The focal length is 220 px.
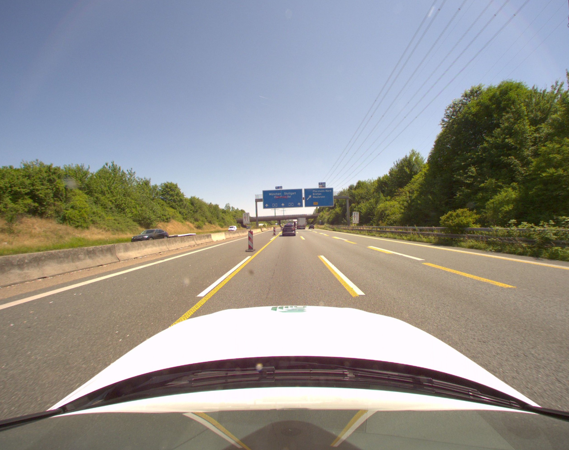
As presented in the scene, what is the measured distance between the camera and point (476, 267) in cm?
740

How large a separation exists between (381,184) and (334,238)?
3426 cm

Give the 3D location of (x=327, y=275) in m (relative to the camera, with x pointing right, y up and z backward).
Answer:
(1.28, -1.47, -6.42)

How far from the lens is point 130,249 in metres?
10.7

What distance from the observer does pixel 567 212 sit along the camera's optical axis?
11699 millimetres

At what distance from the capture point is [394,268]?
7.36m

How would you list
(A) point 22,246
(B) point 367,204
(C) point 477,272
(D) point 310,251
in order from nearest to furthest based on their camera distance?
(C) point 477,272 < (D) point 310,251 < (A) point 22,246 < (B) point 367,204

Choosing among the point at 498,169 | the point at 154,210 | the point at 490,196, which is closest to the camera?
the point at 490,196

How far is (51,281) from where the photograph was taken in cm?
632

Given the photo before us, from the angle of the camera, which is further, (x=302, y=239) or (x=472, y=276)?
(x=302, y=239)

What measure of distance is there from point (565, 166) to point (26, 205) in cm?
4985

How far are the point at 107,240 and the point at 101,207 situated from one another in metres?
13.4

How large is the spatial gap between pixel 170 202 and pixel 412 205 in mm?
66330

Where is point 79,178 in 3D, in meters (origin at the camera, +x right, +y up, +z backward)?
(-34.05, 7.54, -36.44)

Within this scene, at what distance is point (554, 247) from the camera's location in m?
8.65

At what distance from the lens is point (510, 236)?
1099cm

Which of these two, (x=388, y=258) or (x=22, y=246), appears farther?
(x=22, y=246)

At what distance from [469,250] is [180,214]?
74.5 m

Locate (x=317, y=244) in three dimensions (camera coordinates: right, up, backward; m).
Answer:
(2.51, -1.49, -16.60)

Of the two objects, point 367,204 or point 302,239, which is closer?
point 302,239

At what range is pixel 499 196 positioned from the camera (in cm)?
1652

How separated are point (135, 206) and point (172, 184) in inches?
1001

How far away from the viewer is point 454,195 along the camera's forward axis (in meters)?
22.6
